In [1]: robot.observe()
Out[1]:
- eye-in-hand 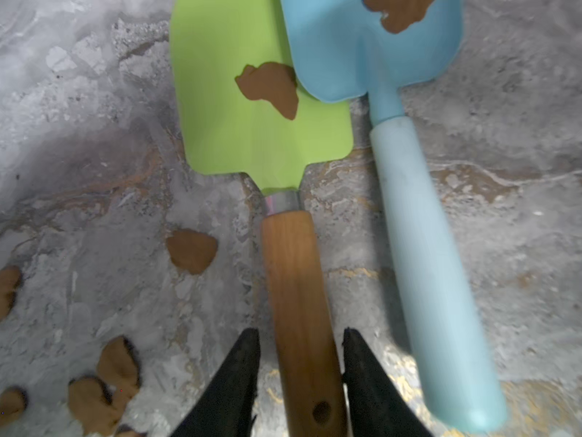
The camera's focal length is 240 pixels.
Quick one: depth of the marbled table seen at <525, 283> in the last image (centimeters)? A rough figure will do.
10

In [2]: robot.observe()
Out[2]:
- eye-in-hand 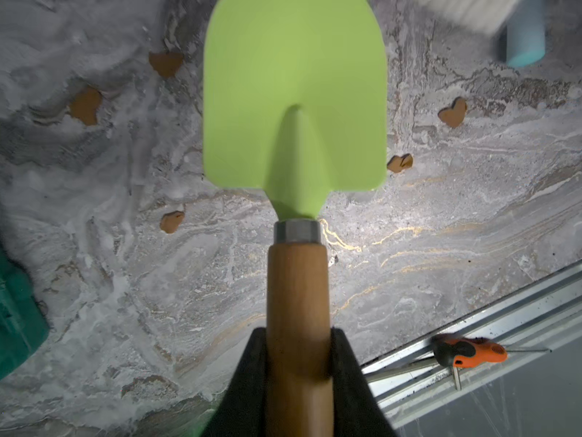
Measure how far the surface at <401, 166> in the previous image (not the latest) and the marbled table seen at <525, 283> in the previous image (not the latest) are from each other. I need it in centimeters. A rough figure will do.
8

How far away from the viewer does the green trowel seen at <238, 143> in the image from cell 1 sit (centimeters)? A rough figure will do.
11

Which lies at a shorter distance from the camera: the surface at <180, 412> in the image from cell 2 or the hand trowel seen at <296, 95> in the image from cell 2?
hand trowel seen at <296, 95> in the image from cell 2

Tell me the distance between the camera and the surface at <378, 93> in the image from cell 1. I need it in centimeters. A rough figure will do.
10

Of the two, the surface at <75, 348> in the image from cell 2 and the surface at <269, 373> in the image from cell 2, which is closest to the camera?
surface at <269, 373> in the image from cell 2

